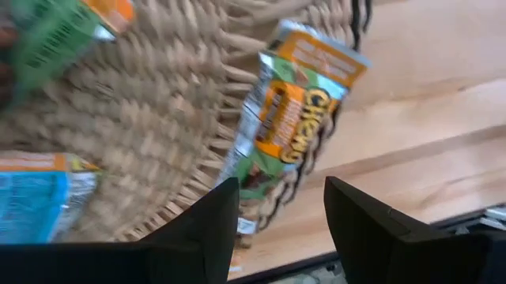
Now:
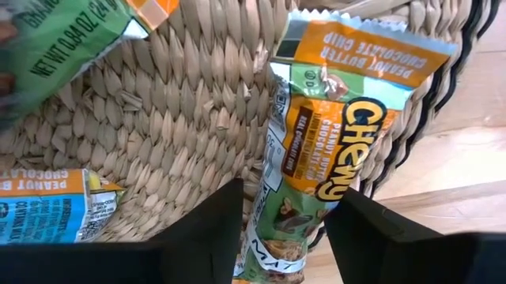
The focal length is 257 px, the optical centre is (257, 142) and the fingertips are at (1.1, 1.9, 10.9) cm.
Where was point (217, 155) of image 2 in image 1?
[179, 136]
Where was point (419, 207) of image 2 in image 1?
[356, 175]
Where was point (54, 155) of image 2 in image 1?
[40, 142]
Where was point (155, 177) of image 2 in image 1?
[128, 158]
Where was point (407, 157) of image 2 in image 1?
[334, 128]
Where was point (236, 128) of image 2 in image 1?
[192, 111]
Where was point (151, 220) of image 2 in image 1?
[128, 198]
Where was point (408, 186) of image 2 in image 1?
[341, 155]
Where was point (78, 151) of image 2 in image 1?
[61, 137]
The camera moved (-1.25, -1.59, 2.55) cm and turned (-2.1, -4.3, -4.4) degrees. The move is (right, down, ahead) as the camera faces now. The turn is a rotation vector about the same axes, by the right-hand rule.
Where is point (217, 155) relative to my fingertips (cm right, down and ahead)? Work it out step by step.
Same point in image 1: (179, 136)
Lens distortion: small
Without the rotation = (179, 136) rotated by (2.1, 4.3, 4.4) degrees = (201, 122)
Shift in y = 122 − 155 = -33 px
Pixels from centre = 122 − 142 = -20 px
Depth = (focal length × move down − pixels from centre × move ahead) / shift = (257 × (-1.59) − (-20) × 2.55) / (-33) = (-408.63 − (-51)) / (-33) = -357.63 / (-33) = 10.8 cm
Right of the camera = (x − centre x) × depth / focal length = (217 − 257) × 10.8 / 257 = -1.7 cm
Down from the camera = (y − centre y) × depth / focal length = (155 − 142) × 10.8 / 257 = 0.5 cm
Offset = (right, down, depth) − fingertips = (-1.7, 0.5, 10.8) − (1.1, 1.9, 10.9) = (-2.8, -1.4, -0.1) cm
Would closing now pinch that exact spot? maybe
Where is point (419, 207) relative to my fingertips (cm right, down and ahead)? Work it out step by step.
Same point in image 1: (356, 175)
Lens distortion: small
Without the rotation = (356, 175) rotated by (2.1, 4.3, 4.4) degrees = (376, 175)
Shift in x = 376 − 419 = -43 px
Pixels from centre = 376 − 257 = 119 px
Depth = (focal length × move right − pixels from centre × move ahead) / shift = (257 × (-1.25) − 119 × 2.55) / (-43) = (-321.25 − 303.45) / (-43) = -624.7 / (-43) = 14.5 cm
Right of the camera = (x − centre x) × depth / focal length = (419 − 257) × 14.5 / 257 = 9.1 cm
Down from the camera = (y − centre y) × depth / focal length = (207 − 142) × 14.5 / 257 = 3.7 cm
Offset = (right, down, depth) − fingertips = (9.1, 3.7, 14.5) − (1.1, 1.9, 10.9) = (8.0, 1.8, 3.6) cm
Would closing now pinch that exact spot? no
